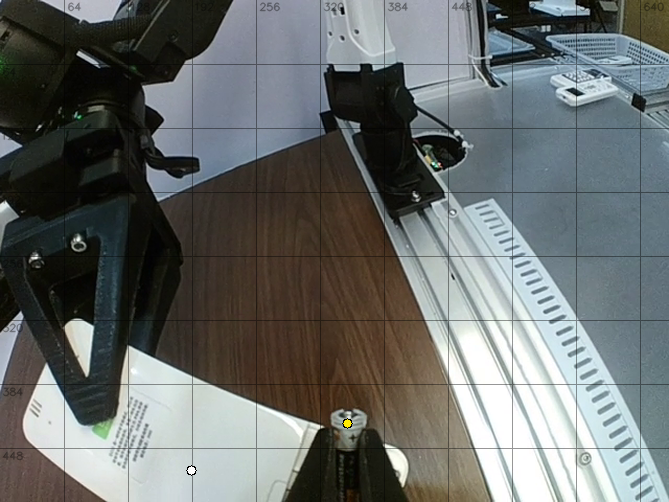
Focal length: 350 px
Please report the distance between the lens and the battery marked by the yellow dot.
Depth: 8.8 centimetres.

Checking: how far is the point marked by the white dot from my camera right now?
About 8.7 centimetres.

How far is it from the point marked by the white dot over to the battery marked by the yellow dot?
Best guess: 5.1 centimetres.

